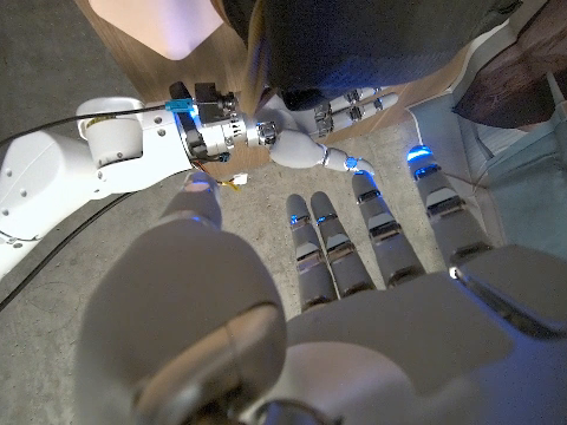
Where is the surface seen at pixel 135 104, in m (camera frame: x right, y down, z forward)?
(-0.158, -0.106, 0.291)

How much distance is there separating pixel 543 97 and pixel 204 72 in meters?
0.57

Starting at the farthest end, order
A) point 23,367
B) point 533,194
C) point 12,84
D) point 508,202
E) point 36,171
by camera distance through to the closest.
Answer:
point 12,84
point 23,367
point 508,202
point 533,194
point 36,171

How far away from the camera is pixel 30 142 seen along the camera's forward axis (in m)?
0.28

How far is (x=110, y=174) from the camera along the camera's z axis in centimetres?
28.9

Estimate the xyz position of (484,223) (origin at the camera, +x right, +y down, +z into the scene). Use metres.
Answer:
(0.537, 0.028, 0.679)

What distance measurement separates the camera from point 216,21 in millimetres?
306

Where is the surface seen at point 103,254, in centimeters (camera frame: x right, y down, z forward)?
(-48.5, 10.6, 72.0)

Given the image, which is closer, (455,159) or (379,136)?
(455,159)

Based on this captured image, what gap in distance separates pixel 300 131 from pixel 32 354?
33.02 inches

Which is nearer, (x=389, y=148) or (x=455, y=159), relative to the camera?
(x=455, y=159)

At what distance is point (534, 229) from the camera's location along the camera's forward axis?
1.750 ft

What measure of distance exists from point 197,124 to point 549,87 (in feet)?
1.89

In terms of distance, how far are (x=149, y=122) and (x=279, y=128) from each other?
0.14 meters

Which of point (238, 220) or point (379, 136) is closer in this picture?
point (238, 220)

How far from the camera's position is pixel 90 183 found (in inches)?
11.67

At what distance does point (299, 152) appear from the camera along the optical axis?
12.26 inches

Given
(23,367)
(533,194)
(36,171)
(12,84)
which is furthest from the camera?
(12,84)

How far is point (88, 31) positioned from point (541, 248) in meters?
1.26

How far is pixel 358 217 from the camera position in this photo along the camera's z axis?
31.90 inches

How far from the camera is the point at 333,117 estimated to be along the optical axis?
34.5cm

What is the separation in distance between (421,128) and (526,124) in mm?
272

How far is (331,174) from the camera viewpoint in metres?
0.83
